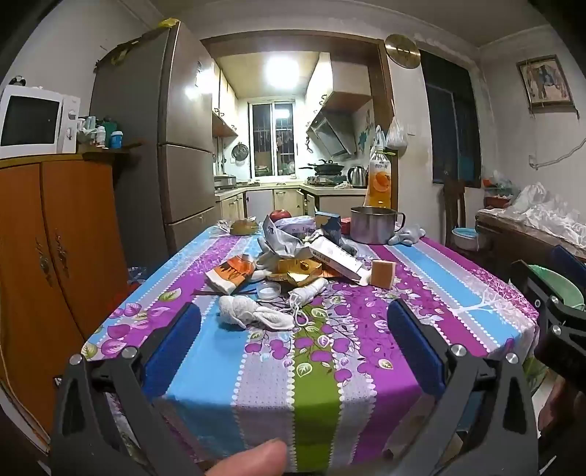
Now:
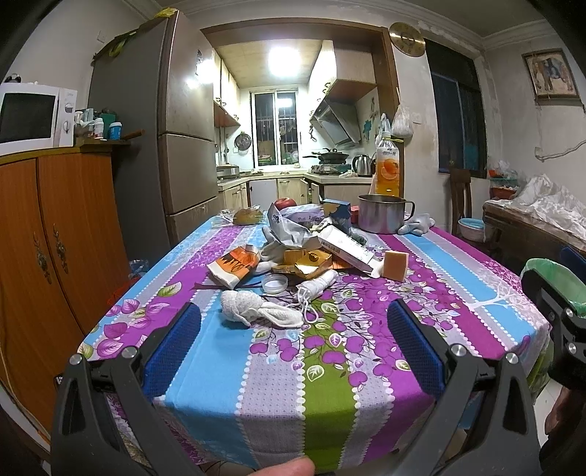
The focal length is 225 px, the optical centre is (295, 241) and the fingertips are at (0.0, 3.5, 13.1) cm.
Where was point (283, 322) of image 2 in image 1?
[276, 325]
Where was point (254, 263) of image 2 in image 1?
[249, 272]
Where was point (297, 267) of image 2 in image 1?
[290, 275]
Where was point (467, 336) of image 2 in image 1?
[449, 339]
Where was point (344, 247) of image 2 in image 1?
[334, 257]
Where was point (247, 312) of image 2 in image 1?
[242, 315]
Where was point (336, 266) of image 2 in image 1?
[327, 275]
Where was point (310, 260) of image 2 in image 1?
[302, 269]
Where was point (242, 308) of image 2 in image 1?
[238, 311]
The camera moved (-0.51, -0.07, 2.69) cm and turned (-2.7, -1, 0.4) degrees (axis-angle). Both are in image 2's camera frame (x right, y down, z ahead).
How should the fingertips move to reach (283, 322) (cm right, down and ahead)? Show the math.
Match in image 1: (276, 325)
Lens distortion: small
Without the rotation = (276, 325) rotated by (2.7, 1, -0.4) degrees = (281, 313)
Disparity in y = 313 − 322 = -9 px, too small to triangulate
Estimated depth ≈ 25.5 cm
Right of the camera ≈ -1.4 cm
Down from the camera ≈ 9.7 cm
From the fingertips = (right, down, depth) − fingertips = (-1.4, 9.7, 25.5) − (0.0, 3.5, 13.1) = (-1.4, 6.2, 12.4) cm
Is that point where the fingertips would close? no
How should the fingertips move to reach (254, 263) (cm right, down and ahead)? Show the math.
Match in image 1: (249, 272)
Lens distortion: small
Without the rotation = (249, 272) rotated by (2.7, 1, -0.4) degrees = (253, 261)
Disparity in y = 261 − 263 = -2 px, too small to triangulate
Estimated depth ≈ 36.1 cm
Right of the camera ≈ -6.7 cm
Down from the camera ≈ 3.7 cm
From the fingertips = (right, down, depth) − fingertips = (-6.7, 3.7, 36.1) − (0.0, 3.5, 13.1) = (-6.7, 0.2, 23.0) cm
Is that point where the fingertips would close? no
